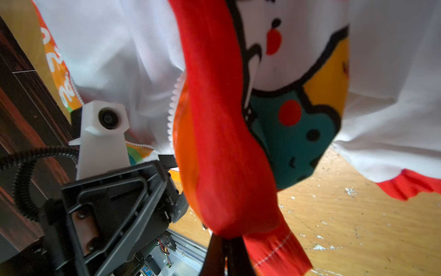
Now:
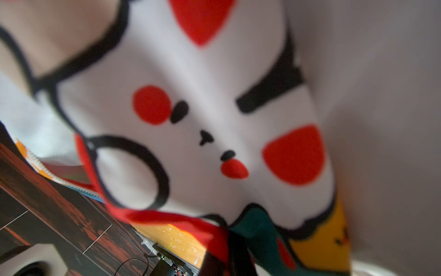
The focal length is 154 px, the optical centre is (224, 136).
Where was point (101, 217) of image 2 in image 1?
hidden
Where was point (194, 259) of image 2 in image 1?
[184, 225]
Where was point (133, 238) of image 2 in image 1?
hidden
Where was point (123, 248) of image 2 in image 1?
hidden
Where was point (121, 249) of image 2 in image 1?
hidden
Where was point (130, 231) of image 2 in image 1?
hidden
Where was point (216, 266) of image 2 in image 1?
on the gripper
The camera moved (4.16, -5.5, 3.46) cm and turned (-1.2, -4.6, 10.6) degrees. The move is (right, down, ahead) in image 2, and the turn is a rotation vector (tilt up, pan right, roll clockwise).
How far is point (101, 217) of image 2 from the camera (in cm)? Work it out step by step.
In image 1: hidden, so can't triangulate
Depth ≈ 63.8 cm
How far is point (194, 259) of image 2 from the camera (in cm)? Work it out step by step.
In image 1: (184, 225)
Lens distortion: small, but non-square pixels can throw off triangulation
Depth ≈ 34.9 cm
